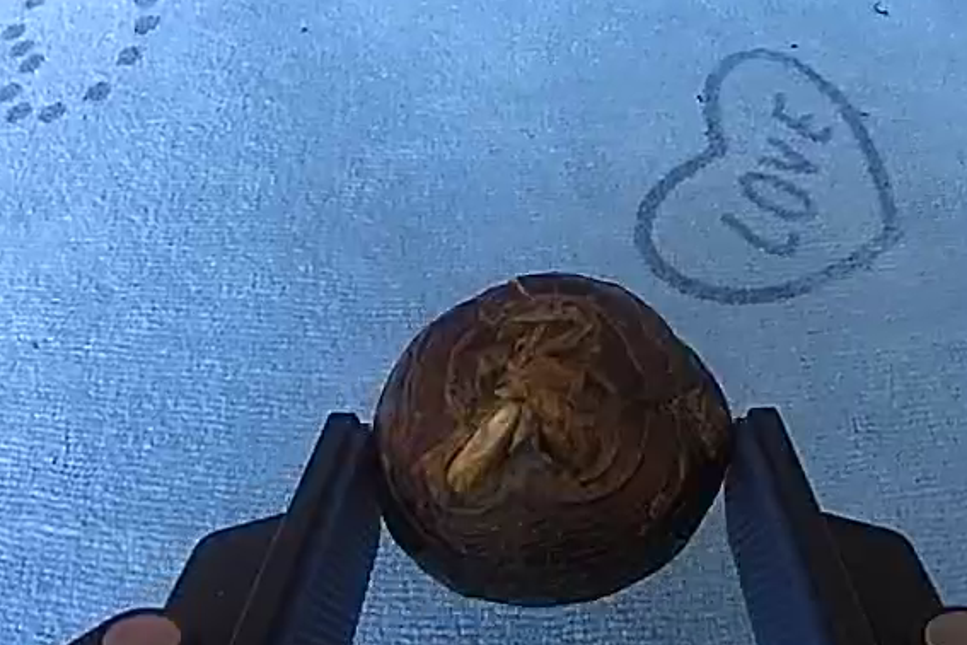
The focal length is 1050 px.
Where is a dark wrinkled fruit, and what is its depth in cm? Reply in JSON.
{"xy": [548, 434], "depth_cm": 10.7}
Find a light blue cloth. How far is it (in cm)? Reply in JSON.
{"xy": [74, 142], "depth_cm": 24.0}
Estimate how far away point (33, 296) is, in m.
0.20
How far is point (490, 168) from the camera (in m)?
0.23
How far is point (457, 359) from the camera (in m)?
0.11
